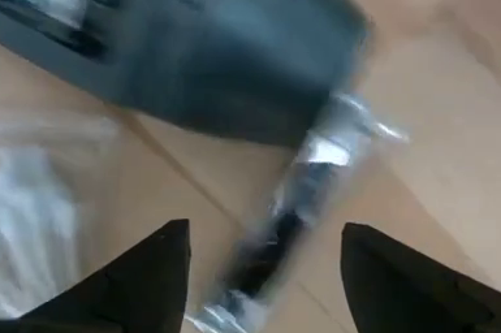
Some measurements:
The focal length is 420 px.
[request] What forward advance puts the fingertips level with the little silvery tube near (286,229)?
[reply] 1.4 centimeters from the fingertips.
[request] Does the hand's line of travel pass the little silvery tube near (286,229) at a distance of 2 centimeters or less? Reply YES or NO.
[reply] YES
